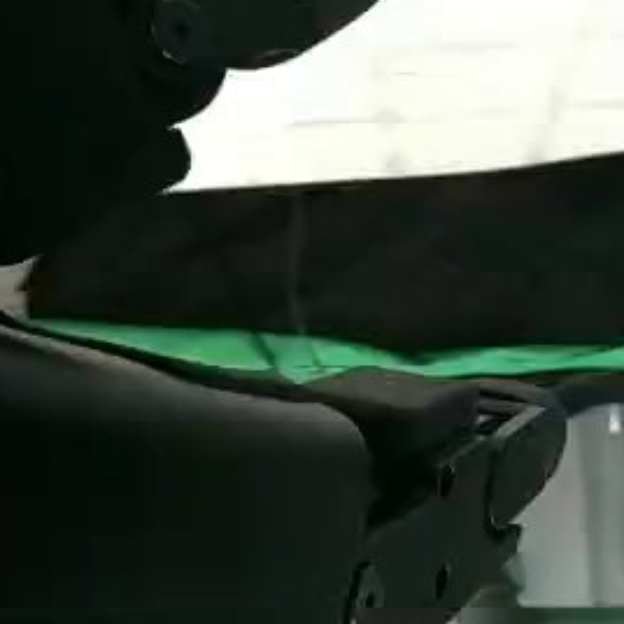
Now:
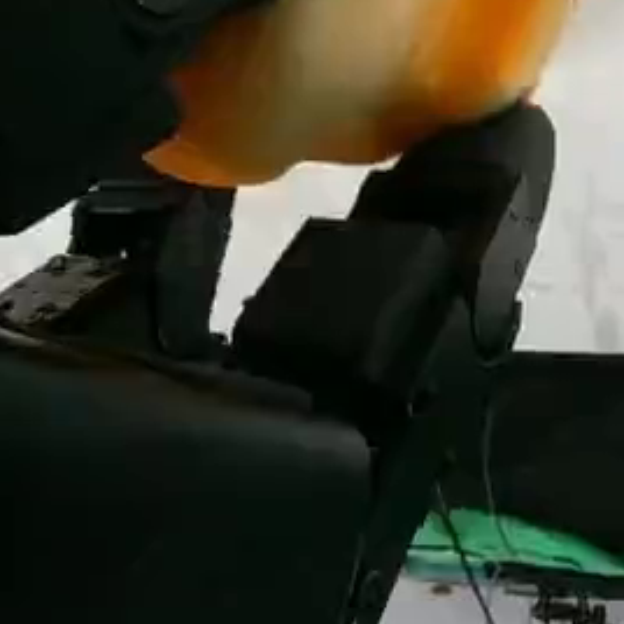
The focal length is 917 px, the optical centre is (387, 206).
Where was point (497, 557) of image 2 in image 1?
[307, 373]
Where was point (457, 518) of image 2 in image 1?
[272, 342]
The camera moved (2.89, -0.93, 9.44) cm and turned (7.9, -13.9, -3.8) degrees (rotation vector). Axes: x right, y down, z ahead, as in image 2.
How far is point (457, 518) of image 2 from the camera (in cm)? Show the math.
In image 1: (272, 342)
Lens distortion: small
With the camera's turn undone = (272, 342) rotated by (-7.9, 13.9, 3.8) degrees = (482, 474)
Parallax in y = 474 - 518 = -44 px
Pixels from centre = 474 - 206 = 268 px
Depth = (focal length · move down - pixels from centre · move ahead) / parallax = (917 · (-0.93) - 268 · 9.44) / (-44) = (-852.81 - 2529.92) / (-44) = -3382.73 / (-44) = 76.9 cm
